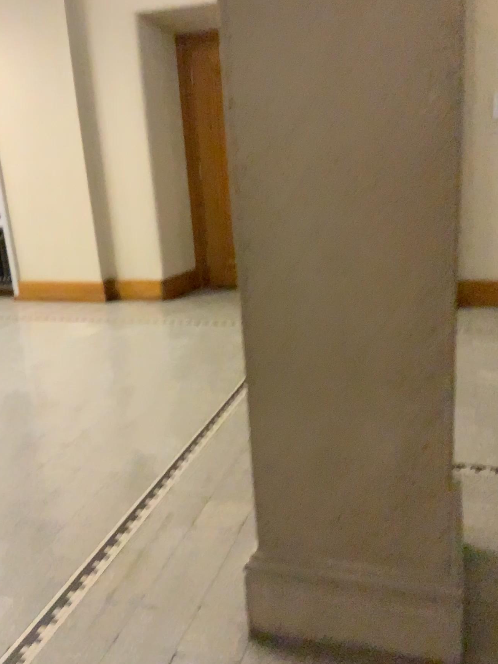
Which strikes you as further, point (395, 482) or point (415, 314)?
point (395, 482)

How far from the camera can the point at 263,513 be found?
1.76 m

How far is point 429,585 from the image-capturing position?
64.7 inches

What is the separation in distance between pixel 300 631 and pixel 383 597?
28 cm

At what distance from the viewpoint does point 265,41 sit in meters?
1.39

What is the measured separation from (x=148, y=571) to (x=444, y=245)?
5.13 ft

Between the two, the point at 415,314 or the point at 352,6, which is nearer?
the point at 352,6

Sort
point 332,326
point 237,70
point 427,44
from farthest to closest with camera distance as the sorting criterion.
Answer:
1. point 332,326
2. point 237,70
3. point 427,44

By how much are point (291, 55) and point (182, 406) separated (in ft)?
8.39

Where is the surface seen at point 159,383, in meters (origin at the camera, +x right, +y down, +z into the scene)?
(-0.59, 0.34, 4.06)

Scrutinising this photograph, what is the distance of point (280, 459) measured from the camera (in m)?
1.69

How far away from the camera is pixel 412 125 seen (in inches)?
53.0

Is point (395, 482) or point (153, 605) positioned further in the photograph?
point (153, 605)

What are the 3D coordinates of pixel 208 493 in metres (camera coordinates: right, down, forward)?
(-0.18, 0.70, 2.70)

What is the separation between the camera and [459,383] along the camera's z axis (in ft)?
12.1

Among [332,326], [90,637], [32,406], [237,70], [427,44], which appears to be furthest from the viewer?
[32,406]

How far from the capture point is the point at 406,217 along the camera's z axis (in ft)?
4.62

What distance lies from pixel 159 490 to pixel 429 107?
2016mm

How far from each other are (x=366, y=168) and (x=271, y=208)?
0.82 feet

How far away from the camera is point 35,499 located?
9.00 feet

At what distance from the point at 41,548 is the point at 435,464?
1.60 meters

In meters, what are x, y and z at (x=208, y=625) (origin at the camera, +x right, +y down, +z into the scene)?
(-0.13, 0.91, 1.94)

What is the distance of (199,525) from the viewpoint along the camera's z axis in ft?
8.13
